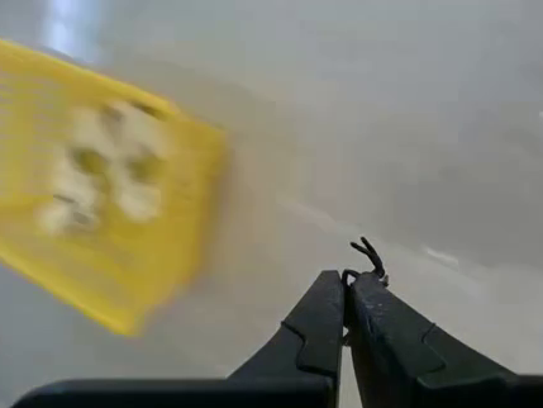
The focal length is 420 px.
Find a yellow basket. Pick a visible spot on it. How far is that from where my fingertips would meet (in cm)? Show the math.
Where the fingertips would meet: at (353, 297), depth ≈ 10.9 cm
Yellow basket: at (115, 267), depth ≈ 23.7 cm
Ahead = object depth - fingertip depth = 23.7 - 10.9 = 12.8 cm
Right of the fingertips ≈ -12.4 cm
Down from the fingertips ≈ 0.5 cm
Distance = sqrt(ahead^2 + right^2 + down^2) = sqrt(12.8^2 + (-12.4)^2 + 0.5^2) = 17.8 cm
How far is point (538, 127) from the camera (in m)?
0.17
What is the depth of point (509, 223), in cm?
17.5
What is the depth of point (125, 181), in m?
0.24
